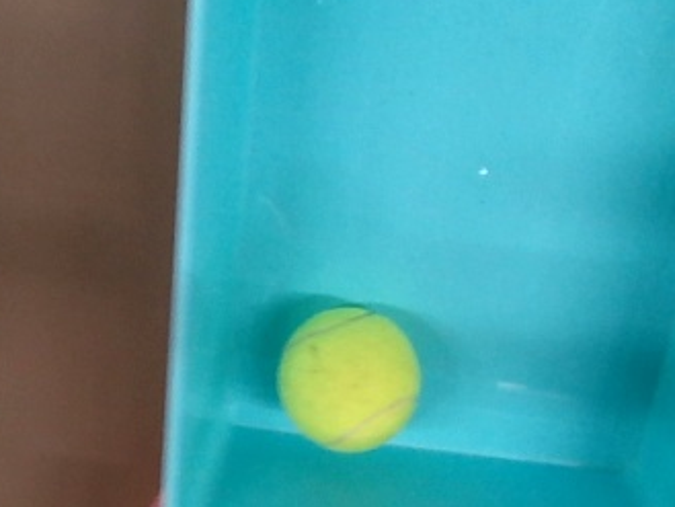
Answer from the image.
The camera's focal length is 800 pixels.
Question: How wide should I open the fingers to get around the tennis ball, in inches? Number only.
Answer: 2.4

